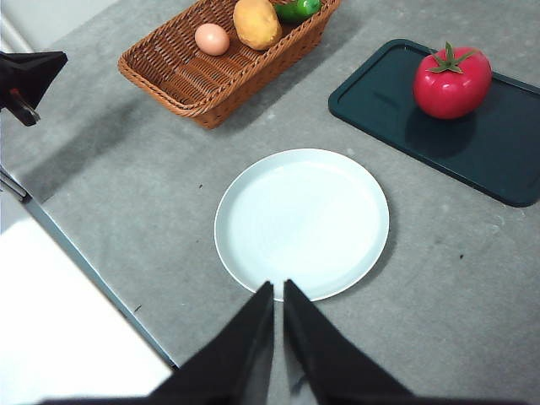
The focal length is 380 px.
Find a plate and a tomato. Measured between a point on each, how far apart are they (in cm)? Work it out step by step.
Plate: pixel (302, 217), depth ≈ 41.9 cm
Tomato: pixel (452, 79), depth ≈ 40.2 cm
Offset in the image plane ≈ 21.4 cm
Depth offset = 41.9 - 40.2 = 1.7 cm
Distance = √(offset in the image plane² + depth offset²) = √(21.4² + 1.7²) = 21.5 cm
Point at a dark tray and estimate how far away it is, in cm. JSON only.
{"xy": [488, 148], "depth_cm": 42.1}
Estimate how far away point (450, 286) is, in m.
0.36
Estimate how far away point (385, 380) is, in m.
0.07
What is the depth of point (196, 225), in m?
0.44
